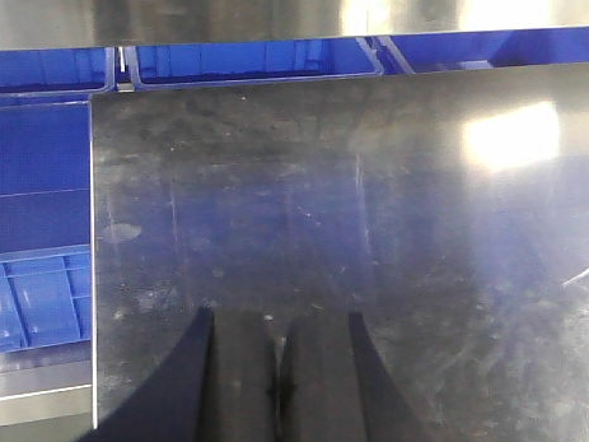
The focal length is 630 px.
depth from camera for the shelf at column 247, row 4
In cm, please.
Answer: Its depth is about 43.7 centimetres.
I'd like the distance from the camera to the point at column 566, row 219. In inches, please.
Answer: Depth: 17.6 inches.
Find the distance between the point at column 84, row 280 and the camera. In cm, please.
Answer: Somewhere near 72.9 centimetres.
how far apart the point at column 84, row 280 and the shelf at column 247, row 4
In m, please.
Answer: Around 0.424 metres.
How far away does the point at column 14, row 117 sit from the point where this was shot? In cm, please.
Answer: It's 90.2 centimetres away.
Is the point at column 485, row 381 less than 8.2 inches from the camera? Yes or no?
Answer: No.
